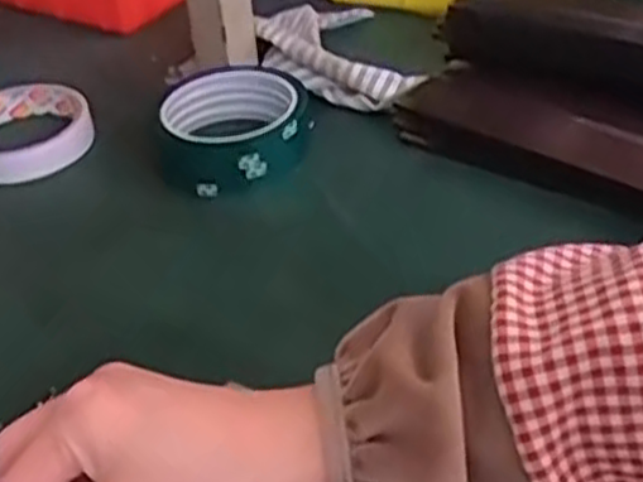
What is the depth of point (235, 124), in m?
0.53
